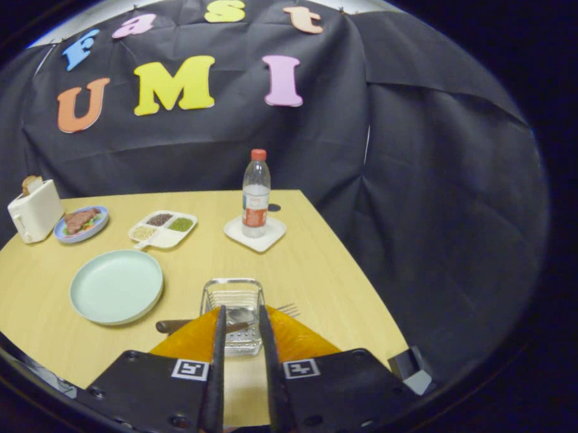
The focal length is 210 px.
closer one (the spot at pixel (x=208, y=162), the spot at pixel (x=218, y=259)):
the spot at pixel (x=218, y=259)
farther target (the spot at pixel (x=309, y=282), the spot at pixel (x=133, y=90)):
the spot at pixel (x=133, y=90)
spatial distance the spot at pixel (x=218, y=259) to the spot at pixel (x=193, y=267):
2.3 in
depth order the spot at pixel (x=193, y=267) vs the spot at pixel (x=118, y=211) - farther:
the spot at pixel (x=118, y=211)
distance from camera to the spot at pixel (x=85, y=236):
13.1 in
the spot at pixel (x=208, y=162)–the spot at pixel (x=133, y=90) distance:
21.7 in
